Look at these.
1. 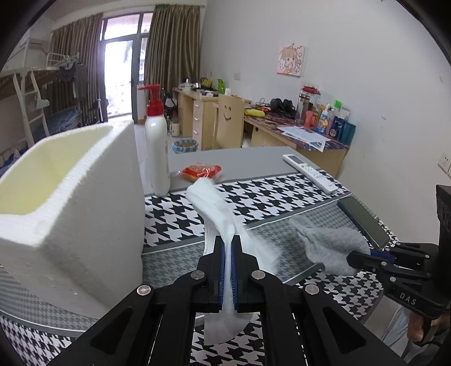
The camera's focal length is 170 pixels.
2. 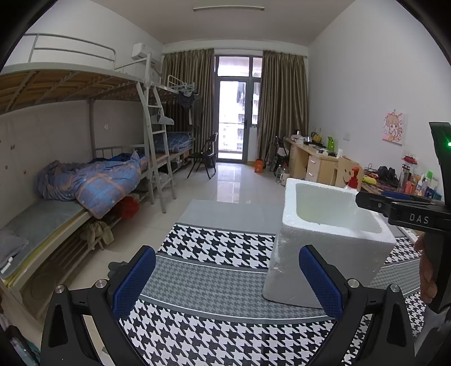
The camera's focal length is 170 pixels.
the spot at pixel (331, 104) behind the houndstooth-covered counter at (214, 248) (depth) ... 70 in.
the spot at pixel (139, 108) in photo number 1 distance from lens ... 117 in.
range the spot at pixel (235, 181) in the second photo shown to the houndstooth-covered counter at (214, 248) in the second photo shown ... 101 in.
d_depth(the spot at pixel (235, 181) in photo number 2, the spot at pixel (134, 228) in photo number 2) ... 52 in.
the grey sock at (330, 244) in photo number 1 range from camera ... 6 in.
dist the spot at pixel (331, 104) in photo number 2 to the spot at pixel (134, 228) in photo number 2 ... 130 in.
